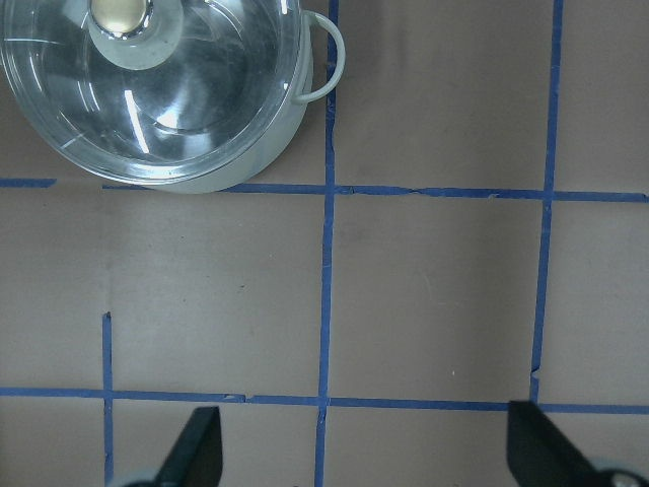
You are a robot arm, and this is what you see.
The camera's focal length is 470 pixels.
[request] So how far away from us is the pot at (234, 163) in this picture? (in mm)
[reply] 396
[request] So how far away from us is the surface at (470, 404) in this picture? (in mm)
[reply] 531
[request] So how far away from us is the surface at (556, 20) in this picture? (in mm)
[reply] 495
